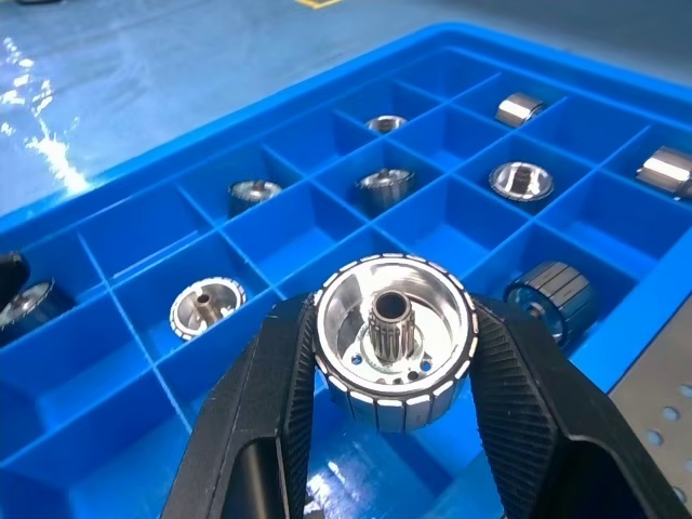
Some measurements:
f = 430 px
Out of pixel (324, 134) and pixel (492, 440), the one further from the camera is pixel (324, 134).
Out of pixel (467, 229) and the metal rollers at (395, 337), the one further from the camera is pixel (467, 229).
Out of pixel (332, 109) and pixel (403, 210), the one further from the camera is pixel (332, 109).
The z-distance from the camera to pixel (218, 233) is 209 mm.
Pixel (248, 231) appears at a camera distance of 221 mm.
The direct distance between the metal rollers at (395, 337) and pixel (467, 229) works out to 166 mm.
